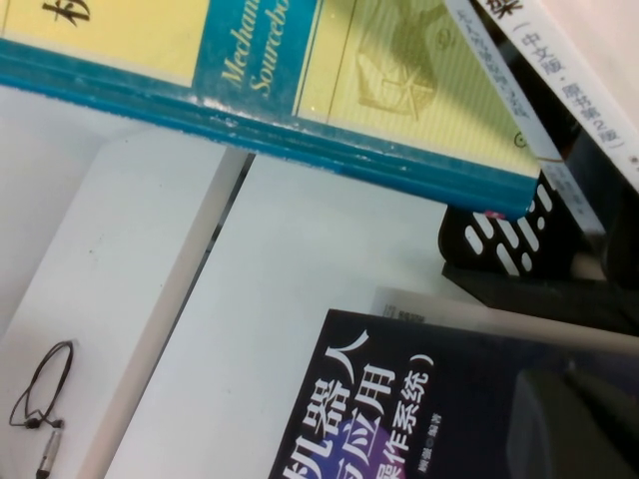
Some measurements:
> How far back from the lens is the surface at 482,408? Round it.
The camera is 0.26 m from the surface at 482,408.
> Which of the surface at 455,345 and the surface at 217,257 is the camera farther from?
It would be the surface at 217,257.
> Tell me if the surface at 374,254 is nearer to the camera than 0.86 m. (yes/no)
Yes.
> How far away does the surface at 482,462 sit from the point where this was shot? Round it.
0.25 m, roughly.
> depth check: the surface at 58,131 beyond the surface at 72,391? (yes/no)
Yes.
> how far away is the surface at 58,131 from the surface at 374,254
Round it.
approx 0.88 m
